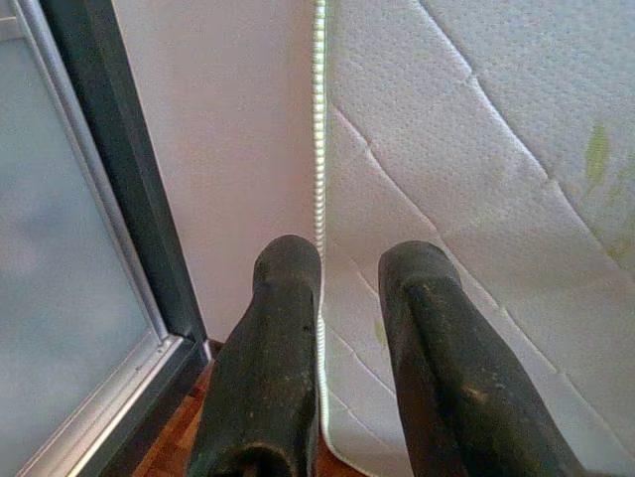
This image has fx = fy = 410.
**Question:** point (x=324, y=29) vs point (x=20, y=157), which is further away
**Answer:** point (x=20, y=157)

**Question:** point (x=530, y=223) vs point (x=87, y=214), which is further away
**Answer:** point (x=87, y=214)

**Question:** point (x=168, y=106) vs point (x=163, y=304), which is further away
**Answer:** point (x=163, y=304)

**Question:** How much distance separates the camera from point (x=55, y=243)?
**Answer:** about 62.9 cm

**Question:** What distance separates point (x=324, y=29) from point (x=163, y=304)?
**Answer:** about 70.5 cm

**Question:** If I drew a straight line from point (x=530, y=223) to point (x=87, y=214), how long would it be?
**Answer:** about 65.3 cm

